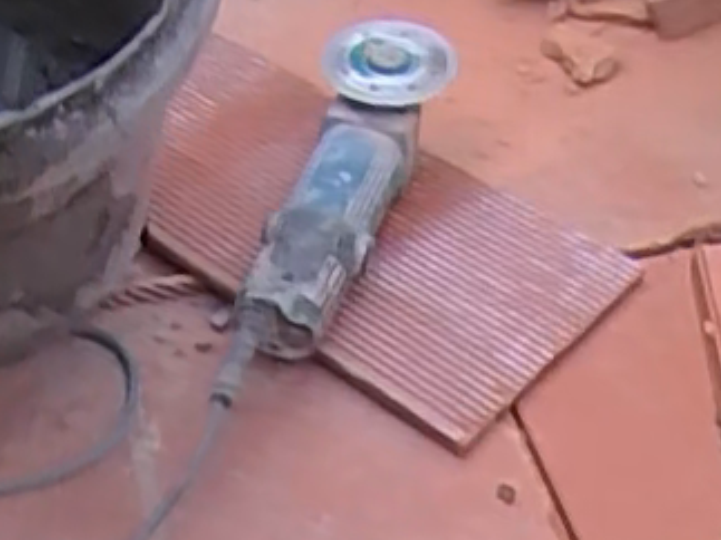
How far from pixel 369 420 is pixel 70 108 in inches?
12.93

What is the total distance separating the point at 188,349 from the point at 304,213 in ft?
0.398

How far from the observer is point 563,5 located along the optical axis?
1.180 metres

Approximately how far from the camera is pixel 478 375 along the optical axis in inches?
31.76

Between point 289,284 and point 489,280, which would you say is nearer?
point 289,284

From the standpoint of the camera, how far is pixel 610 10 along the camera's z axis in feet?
3.922

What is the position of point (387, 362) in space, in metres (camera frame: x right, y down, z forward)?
(0.017, 0.059, 0.816)

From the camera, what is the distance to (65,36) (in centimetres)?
87.1

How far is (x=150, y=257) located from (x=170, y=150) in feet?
0.419

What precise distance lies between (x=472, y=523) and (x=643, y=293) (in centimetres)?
23.2

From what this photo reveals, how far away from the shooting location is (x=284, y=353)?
2.657 feet

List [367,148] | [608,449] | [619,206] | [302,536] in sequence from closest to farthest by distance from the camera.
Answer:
[302,536]
[608,449]
[367,148]
[619,206]

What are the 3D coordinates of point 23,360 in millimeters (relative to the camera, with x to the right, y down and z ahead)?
(-223, 60, 840)

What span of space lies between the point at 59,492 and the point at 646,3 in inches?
28.10

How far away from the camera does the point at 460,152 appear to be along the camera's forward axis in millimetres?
1018

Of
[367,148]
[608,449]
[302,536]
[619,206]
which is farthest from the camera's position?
[619,206]

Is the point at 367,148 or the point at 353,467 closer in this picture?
the point at 353,467

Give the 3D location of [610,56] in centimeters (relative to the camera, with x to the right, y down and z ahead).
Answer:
(21.8, -18.6, 110.3)

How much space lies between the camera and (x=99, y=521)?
0.736 m

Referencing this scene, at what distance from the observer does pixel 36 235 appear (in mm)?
670

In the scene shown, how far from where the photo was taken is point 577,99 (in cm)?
109.2

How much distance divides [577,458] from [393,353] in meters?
0.131
